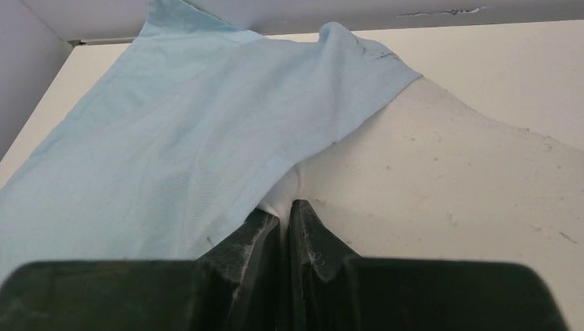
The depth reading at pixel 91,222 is 15 inches.
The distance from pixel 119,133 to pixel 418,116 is 15 inches.
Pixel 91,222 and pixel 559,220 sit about 19 inches from each other.
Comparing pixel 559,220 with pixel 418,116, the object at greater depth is pixel 418,116.
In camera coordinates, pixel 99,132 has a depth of 18 inches.
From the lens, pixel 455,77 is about 15 inches away.
